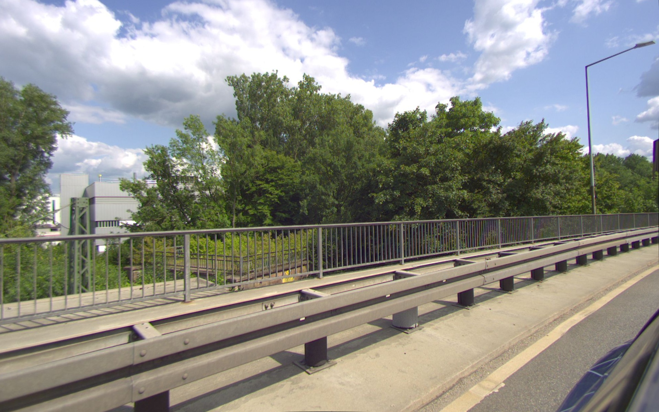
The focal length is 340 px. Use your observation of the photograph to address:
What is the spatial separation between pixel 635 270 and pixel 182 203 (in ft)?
109

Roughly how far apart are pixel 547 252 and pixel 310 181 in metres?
29.6

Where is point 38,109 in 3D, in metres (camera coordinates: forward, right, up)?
(68.60, -57.74, 18.05)

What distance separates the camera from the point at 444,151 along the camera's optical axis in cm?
1889

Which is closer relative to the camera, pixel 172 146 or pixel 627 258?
pixel 627 258

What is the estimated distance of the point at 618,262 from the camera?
833 cm

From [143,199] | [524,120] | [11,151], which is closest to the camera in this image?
[524,120]

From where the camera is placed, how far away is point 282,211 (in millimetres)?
37835

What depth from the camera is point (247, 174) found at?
3490cm

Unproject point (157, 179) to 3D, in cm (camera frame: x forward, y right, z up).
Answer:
(3334, -1640, 209)

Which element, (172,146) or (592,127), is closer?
(592,127)

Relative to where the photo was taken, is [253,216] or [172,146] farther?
[253,216]

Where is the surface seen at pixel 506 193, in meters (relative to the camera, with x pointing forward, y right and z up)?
(18.26, 9.70, 0.45)

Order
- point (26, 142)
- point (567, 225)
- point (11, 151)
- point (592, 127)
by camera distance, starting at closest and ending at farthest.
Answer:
point (567, 225), point (592, 127), point (11, 151), point (26, 142)

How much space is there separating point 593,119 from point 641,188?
10.4 m

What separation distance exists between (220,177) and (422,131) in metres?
21.4

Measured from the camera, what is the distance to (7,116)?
70388mm

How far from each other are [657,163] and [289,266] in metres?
66.8

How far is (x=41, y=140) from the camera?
69981 millimetres

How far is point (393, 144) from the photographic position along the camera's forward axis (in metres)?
23.8

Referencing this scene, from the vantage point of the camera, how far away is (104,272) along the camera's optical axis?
19.7m

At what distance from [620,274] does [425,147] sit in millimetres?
13076

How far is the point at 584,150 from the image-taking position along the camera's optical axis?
20.2m
